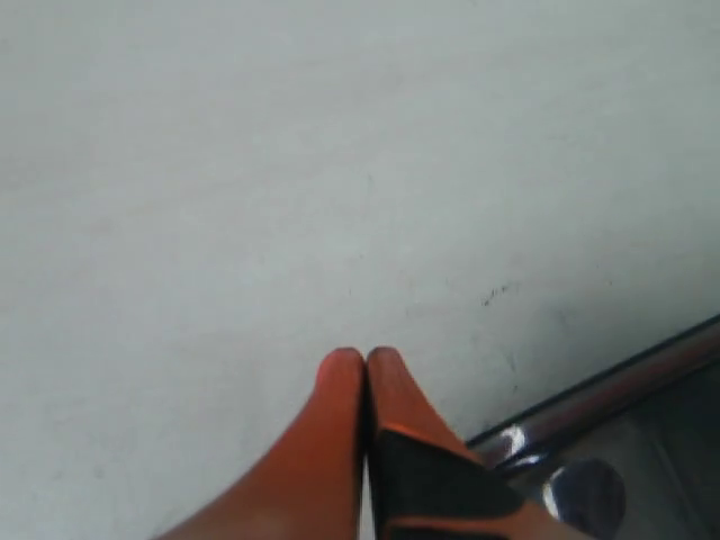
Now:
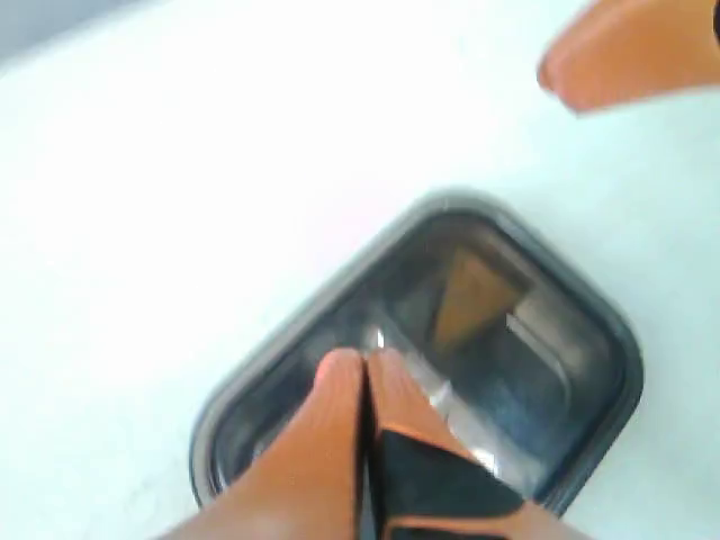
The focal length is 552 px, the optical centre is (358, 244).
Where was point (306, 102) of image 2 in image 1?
[642, 26]
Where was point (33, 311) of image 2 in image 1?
[186, 208]
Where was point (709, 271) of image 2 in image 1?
out of view
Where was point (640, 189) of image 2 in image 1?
out of view
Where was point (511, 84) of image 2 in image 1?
out of view
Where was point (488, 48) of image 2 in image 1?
out of view
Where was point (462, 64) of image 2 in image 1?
out of view
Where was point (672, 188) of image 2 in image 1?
out of view
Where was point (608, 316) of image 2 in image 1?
out of view
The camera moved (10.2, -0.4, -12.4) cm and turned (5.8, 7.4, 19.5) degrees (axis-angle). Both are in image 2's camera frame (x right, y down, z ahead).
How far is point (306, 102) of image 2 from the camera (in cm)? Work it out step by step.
Same point in image 1: (642, 26)
Lens distortion: small
Without the rotation = (642, 26) rotated by (-5.8, -7.4, -19.5) degrees = (478, 33)
Shift in x = 478 - 306 = 172 px
Pixels from centre = 478 - 358 = 120 px
Depth = (focal length * move right - pixels from centre * move ahead) / shift = (552 * 10.2 - 120 * (-12.4)) / 172 = (5630.4 - (-1488)) / 172 = 7118.4 / 172 = 41.4 cm
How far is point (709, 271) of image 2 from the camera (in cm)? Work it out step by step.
Same point in image 1: out of view, so can't triangulate
Depth: about 38.5 cm
